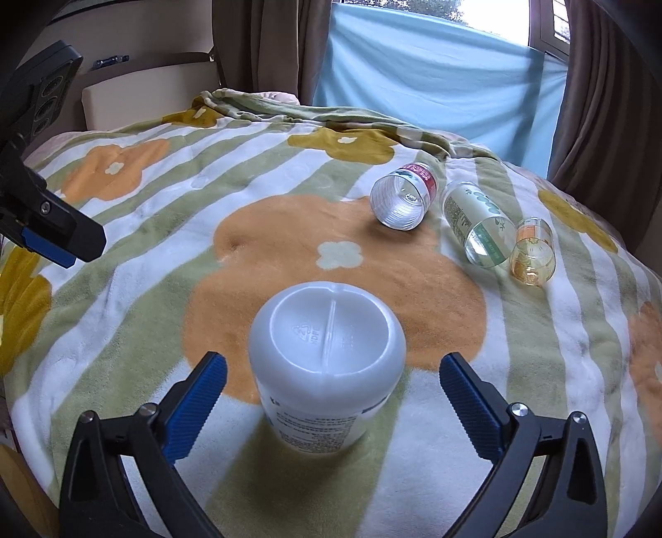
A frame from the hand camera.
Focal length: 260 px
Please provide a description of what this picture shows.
A robotic gripper with blue-padded fingers is positioned around a white plastic container on a patterned blanket, with several clear containers lying further back and another gripper visible at the left.
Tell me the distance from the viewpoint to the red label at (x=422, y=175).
About 276 millimetres
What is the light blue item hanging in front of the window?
A sheet of fabric
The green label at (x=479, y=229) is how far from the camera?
About 211 millimetres
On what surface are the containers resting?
They are resting on a soft, striped blanket with a floral pattern.
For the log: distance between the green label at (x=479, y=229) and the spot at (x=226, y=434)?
About 259 millimetres
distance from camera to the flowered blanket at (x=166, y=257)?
About 210 millimetres
